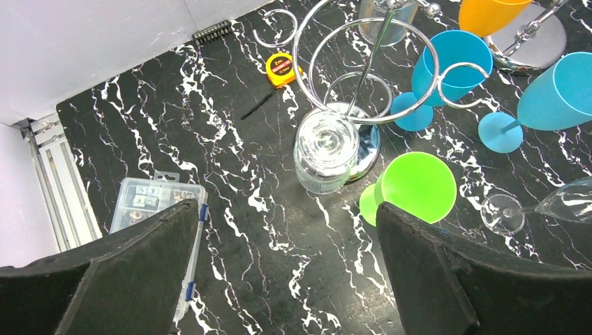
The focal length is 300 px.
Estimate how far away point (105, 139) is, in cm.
54.5
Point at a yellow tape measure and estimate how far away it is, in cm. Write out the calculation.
Location: (278, 66)
Endpoints: (277, 53), (282, 86)
Size in pixels = sqrt((282 - 277)^2 + (86 - 53)^2) = 33 px
Actual size: about 6.3 cm
Distance from the camera = focal length * actual size / size in pixels = 300 * 6.3 / 33 = 57.3 cm
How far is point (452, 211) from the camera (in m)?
0.491
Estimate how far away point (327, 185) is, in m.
0.321
